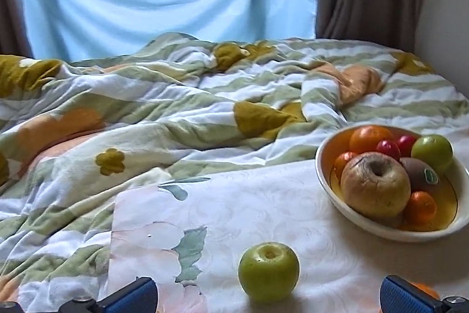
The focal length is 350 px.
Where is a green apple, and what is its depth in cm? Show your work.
Pixel: (269, 267)
Edges: (238, 272), (299, 272)
Size in the image = 299 − 238 = 61 px
Physical size ≈ 5.0 cm
Depth = focal length × physical size / size in the image = 350 × 5.0 / 61 = 28.7 cm
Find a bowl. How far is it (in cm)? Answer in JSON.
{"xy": [458, 176], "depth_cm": 39.1}
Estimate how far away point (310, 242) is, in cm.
34.7
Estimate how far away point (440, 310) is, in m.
0.094
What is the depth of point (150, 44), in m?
1.184
